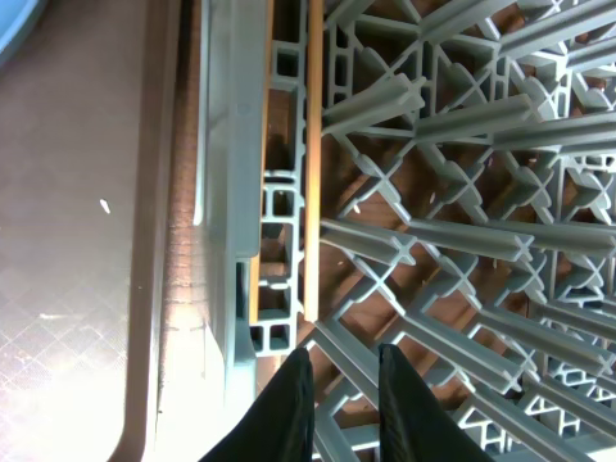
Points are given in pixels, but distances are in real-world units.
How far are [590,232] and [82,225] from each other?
227mm

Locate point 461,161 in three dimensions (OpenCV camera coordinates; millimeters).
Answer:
(90, -41, 237)

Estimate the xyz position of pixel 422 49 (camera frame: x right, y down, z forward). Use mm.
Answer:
(62, -97, 218)

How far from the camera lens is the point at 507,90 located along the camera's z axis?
23.4cm

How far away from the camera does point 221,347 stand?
124 mm

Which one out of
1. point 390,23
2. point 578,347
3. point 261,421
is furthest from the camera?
point 390,23

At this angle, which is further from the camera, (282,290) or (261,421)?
(282,290)

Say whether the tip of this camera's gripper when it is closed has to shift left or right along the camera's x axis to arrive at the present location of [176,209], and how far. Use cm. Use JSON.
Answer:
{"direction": "left", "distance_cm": 6.8}

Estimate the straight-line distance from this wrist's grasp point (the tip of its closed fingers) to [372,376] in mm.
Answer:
69

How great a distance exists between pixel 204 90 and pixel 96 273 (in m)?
0.10

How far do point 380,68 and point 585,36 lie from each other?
6.14 inches

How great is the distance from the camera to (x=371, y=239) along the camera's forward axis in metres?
0.16

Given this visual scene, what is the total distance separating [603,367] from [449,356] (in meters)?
0.07

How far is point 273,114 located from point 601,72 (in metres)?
0.21

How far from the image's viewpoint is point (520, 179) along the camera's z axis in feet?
0.80

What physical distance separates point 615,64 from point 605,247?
0.546ft

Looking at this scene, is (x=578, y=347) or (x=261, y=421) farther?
(x=578, y=347)

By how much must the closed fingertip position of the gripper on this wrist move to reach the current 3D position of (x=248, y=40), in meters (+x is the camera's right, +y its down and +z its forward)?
(-0.022, -0.085, 0.017)

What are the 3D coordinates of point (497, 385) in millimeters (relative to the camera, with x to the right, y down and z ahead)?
(75, 61, 160)

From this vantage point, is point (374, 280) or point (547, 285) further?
point (547, 285)

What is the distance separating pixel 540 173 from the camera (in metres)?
0.24

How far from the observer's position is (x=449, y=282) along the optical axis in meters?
0.23

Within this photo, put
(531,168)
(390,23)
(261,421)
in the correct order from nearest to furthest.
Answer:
1. (261,421)
2. (390,23)
3. (531,168)

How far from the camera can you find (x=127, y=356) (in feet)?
0.67

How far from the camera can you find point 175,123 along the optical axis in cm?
19.8

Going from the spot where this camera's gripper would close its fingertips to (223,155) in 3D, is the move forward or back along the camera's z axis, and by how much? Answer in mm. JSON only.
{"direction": "forward", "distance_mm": 28}

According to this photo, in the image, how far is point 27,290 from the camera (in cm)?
18.9
